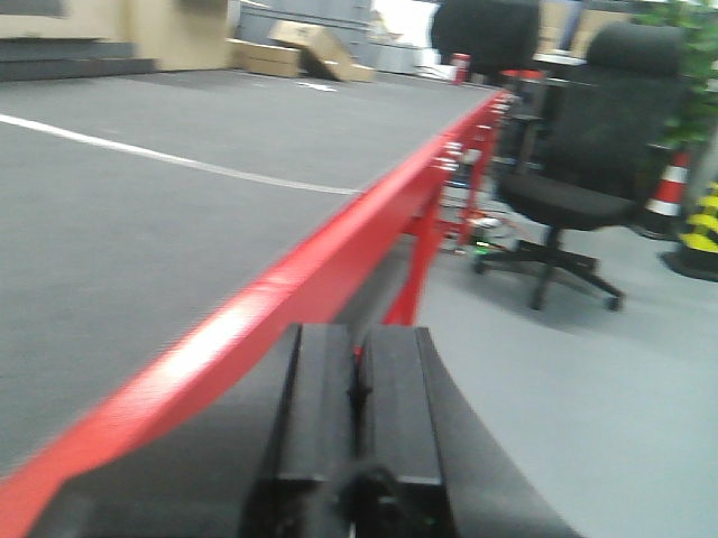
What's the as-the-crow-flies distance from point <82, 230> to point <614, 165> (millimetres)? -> 2478 millimetres
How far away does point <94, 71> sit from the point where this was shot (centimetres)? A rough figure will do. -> 152 centimetres
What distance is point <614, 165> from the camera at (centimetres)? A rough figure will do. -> 250 centimetres
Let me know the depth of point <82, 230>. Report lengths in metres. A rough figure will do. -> 0.52 metres
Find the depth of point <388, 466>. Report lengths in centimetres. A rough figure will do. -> 8 centimetres
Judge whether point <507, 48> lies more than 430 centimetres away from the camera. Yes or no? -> No
